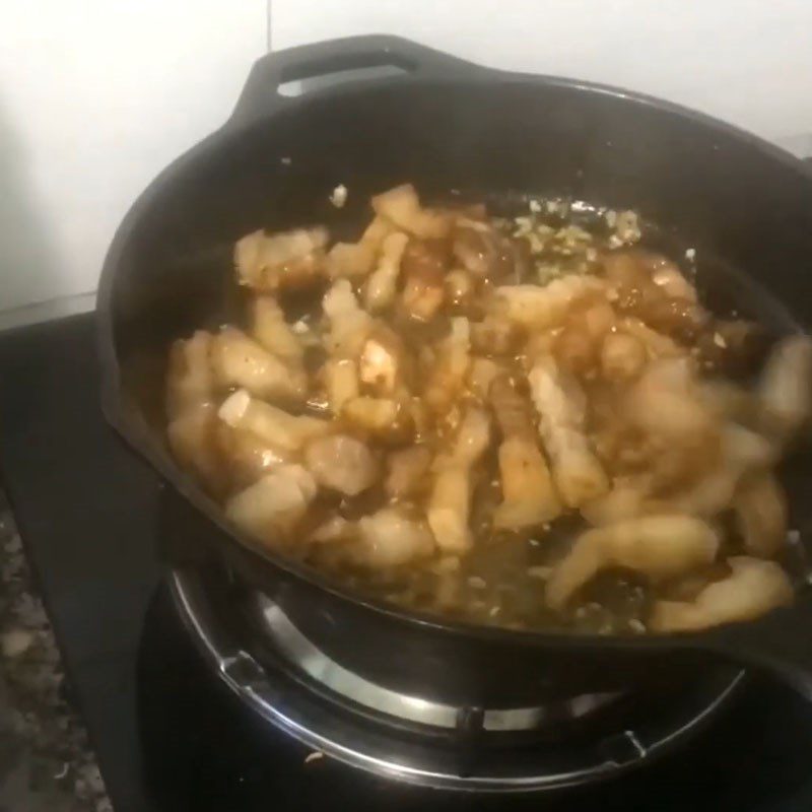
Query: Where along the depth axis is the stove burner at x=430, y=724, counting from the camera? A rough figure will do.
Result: I'd estimate 64 centimetres.
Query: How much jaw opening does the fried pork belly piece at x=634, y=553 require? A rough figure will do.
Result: Maybe 2 centimetres.
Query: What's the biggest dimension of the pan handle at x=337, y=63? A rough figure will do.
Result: About 9 centimetres, I think.
